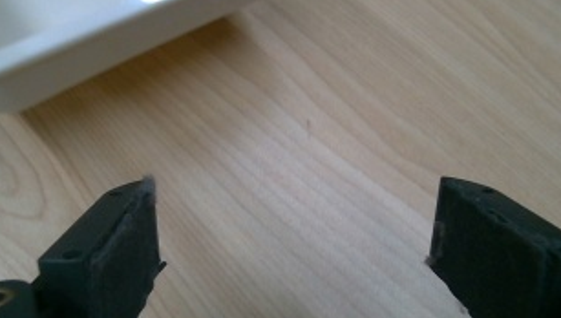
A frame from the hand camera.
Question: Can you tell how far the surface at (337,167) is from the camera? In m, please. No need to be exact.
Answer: 0.17 meters

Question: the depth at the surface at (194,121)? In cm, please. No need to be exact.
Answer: 17 centimeters

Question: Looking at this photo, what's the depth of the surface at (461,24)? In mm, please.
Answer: 225 millimeters

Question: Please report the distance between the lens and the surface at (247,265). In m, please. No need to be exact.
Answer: 0.15 meters

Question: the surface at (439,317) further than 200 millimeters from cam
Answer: no

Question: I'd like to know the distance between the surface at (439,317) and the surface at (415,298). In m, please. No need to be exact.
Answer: 0.01 meters

